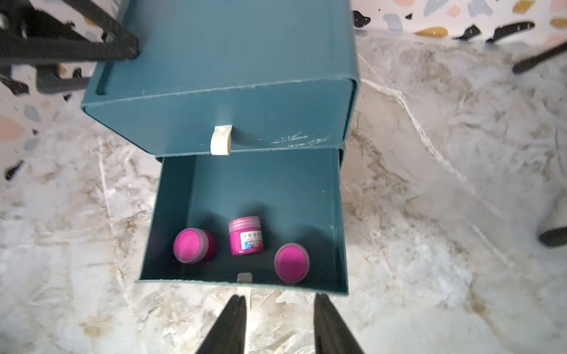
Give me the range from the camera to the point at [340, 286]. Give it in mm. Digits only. 196
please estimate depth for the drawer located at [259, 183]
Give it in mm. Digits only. 266
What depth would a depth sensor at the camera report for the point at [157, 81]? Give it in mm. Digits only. 148
